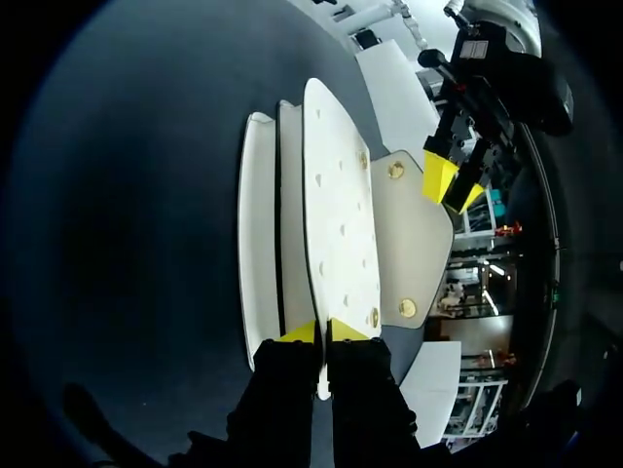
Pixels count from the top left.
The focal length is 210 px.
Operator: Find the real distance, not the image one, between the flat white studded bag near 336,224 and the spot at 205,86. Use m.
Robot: Best guess: 0.146m.
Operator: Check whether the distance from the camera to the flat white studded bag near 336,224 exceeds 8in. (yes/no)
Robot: no
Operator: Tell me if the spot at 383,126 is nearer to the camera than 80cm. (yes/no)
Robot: yes
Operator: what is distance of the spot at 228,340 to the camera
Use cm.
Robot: The depth is 11.0cm.
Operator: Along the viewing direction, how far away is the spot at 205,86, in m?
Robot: 0.104m.
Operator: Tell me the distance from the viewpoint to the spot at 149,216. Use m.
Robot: About 0.080m.
